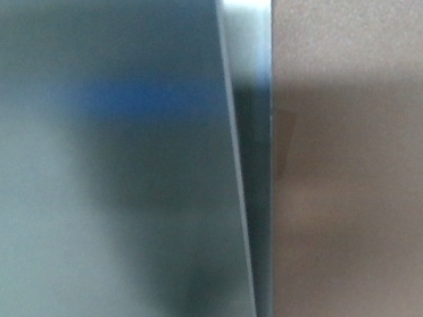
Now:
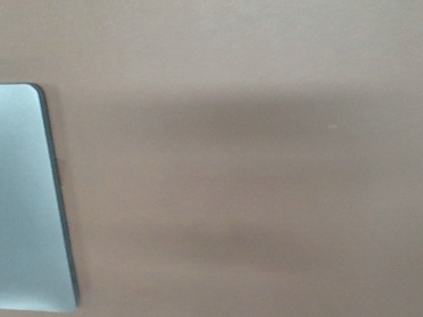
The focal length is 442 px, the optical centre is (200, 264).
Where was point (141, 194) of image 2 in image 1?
out of view
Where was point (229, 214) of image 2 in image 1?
out of view
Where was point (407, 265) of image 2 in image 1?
out of view
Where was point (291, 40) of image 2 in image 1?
out of view
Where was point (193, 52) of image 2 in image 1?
out of view
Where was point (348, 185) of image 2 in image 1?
out of view
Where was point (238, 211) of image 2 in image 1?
out of view
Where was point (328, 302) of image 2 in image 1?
out of view
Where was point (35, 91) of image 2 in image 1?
out of view
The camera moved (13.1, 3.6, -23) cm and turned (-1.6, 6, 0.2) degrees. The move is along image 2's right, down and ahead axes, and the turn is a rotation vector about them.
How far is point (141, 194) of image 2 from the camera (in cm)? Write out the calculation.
Same point in image 1: out of view, so can't triangulate
Estimated depth ≈ 38.1 cm
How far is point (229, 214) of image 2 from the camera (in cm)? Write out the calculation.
Same point in image 1: out of view, so can't triangulate
Estimated depth ≈ 38.0 cm
